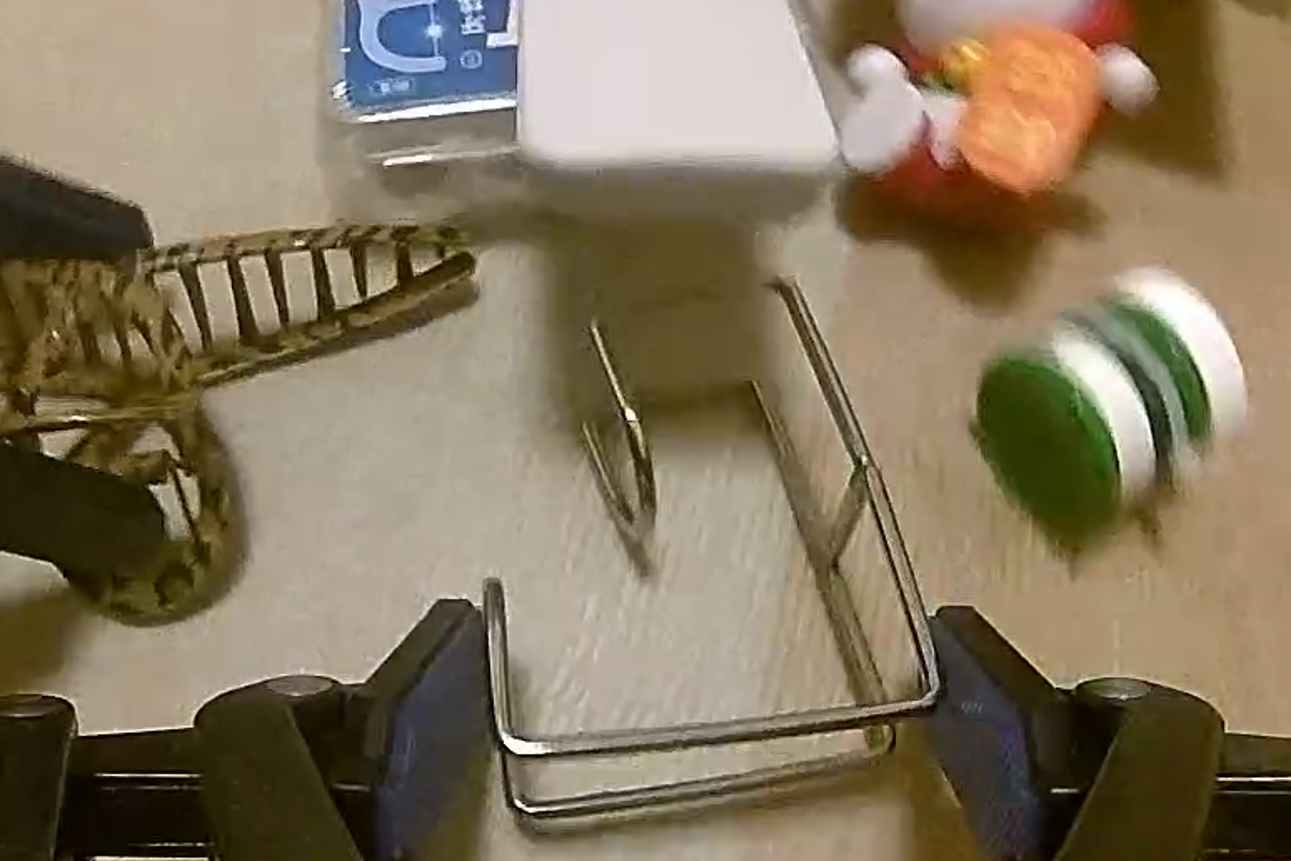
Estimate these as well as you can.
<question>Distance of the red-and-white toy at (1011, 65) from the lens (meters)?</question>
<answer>Somewhere near 0.181 m.</answer>
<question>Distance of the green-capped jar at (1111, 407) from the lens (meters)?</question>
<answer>Somewhere near 0.159 m.</answer>
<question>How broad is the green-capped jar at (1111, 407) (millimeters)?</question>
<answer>28 mm</answer>
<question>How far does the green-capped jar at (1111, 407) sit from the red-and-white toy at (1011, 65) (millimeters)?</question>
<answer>About 55 mm.</answer>
